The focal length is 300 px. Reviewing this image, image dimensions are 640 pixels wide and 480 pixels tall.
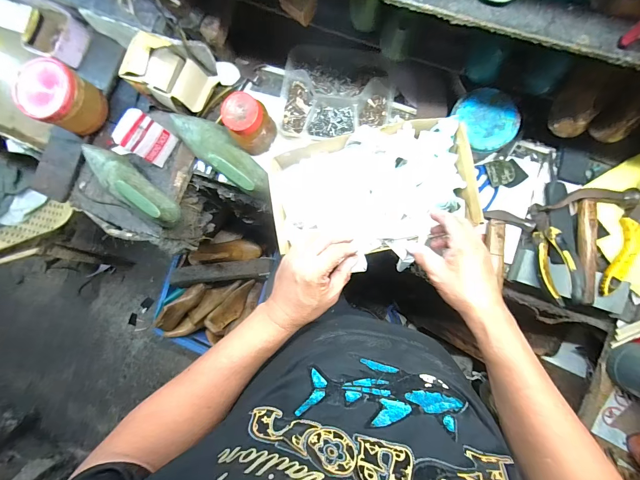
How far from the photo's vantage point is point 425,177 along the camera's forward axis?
502 millimetres

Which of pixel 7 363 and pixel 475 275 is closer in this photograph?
pixel 475 275

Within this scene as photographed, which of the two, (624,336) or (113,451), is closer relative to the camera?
(113,451)

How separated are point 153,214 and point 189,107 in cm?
22.2

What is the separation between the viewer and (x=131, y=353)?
1364mm

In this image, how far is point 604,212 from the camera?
1.740 ft

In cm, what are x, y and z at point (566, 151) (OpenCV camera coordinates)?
(45.4, -16.3, 54.6)

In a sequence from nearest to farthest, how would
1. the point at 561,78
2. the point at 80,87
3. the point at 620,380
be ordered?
the point at 561,78 < the point at 620,380 < the point at 80,87

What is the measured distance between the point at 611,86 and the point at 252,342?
1.898 feet

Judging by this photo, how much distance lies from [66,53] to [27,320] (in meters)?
1.383

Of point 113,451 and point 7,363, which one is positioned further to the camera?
point 7,363

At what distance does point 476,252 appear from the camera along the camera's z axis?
36.5cm

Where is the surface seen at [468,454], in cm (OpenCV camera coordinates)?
(12.1, 17.4, 24.1)

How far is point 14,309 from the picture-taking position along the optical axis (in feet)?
4.578

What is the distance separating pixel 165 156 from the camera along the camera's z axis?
63.0cm

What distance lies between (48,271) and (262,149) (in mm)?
1433

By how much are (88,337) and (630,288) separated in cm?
187.9

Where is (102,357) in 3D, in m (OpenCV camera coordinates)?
(-1.014, 0.546, 1.382)

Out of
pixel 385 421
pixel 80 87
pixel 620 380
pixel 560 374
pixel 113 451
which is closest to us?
pixel 385 421

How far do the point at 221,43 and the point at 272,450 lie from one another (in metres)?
0.621

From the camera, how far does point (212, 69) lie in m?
0.600

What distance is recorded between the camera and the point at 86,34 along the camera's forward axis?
646 millimetres

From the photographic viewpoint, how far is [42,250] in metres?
0.970
